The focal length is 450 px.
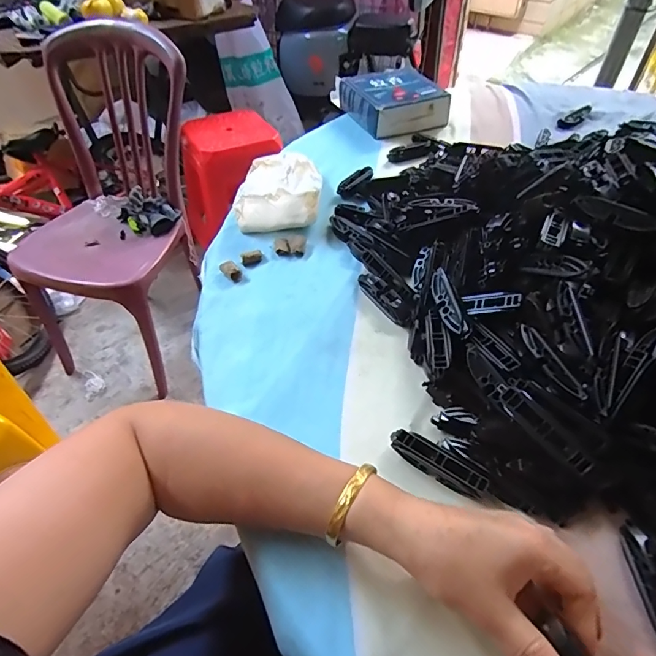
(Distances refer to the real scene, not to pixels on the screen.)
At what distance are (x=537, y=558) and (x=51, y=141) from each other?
7.487 feet

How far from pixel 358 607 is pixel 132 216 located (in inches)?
48.93

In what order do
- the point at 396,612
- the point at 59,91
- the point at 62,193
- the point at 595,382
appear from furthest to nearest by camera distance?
the point at 62,193
the point at 59,91
the point at 595,382
the point at 396,612

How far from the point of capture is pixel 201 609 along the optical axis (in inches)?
14.96

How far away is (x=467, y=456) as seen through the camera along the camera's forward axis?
340 mm

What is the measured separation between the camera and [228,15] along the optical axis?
1736 mm

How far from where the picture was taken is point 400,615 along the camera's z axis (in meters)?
0.281

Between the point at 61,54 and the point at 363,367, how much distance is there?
1.429 meters

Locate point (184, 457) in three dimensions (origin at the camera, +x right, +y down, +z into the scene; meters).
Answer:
(-0.093, 0.085, 0.291)

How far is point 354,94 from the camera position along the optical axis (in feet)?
2.486

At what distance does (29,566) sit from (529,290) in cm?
39.7

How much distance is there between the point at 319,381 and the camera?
404 mm

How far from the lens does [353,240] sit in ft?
1.703

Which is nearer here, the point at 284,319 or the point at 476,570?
the point at 476,570

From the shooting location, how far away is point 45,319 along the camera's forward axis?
1585 mm

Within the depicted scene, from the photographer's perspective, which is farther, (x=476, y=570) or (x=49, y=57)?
(x=49, y=57)

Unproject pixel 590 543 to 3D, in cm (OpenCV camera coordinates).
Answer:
(18.2, 15.0, 31.0)

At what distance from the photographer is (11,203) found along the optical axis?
1654 millimetres

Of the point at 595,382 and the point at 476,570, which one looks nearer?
the point at 476,570

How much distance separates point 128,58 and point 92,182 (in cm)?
36.8

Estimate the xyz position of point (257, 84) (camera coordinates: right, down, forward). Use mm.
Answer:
(-348, -1206, 2216)

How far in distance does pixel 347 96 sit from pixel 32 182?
1535 millimetres

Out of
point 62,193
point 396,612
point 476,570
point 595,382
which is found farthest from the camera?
point 62,193
